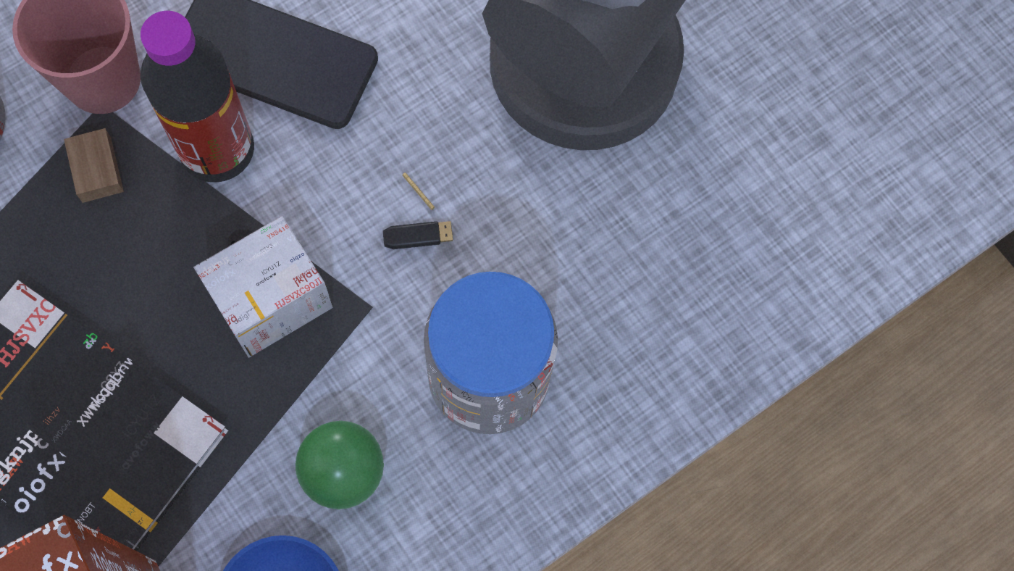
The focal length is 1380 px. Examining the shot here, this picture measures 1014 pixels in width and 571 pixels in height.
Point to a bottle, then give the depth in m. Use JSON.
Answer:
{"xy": [194, 98], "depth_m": 0.857}

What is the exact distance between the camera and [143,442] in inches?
35.64

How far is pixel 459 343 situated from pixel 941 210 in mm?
385

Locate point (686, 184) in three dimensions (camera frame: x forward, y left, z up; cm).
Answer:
(98.7, -12.8, 7.2)

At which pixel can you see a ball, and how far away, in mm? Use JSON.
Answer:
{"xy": [339, 464], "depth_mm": 863}

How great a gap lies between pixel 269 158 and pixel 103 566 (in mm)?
356

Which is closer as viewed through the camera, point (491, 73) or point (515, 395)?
point (515, 395)

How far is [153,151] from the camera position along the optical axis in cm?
98.3

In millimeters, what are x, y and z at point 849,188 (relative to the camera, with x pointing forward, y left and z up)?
(989, -246, 70)

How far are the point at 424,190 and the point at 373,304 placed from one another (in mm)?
92

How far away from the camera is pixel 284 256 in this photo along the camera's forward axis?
0.899 metres

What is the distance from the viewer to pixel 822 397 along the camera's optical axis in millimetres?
1560

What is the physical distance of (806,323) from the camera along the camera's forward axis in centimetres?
95.8

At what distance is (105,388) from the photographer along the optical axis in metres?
0.916

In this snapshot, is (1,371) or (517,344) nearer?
(517,344)

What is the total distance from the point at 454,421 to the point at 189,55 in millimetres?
290

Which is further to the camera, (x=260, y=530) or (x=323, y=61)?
(x=323, y=61)

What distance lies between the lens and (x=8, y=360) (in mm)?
920

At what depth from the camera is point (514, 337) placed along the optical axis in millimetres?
829
